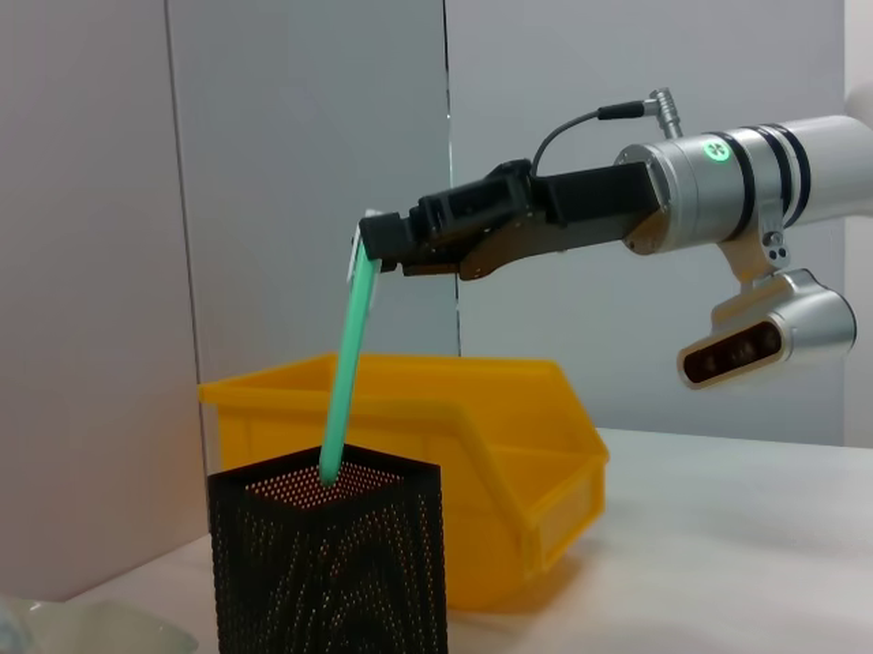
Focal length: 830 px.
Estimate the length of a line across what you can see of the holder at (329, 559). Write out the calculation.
True span: about 9.7 cm
Edges: (213, 556), (443, 548)
Apparent span = sqrt((443 - 213)^2 + (556 - 548)^2) = 230 px
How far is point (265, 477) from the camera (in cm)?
37.2
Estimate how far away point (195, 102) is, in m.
0.590
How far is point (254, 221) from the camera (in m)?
0.644
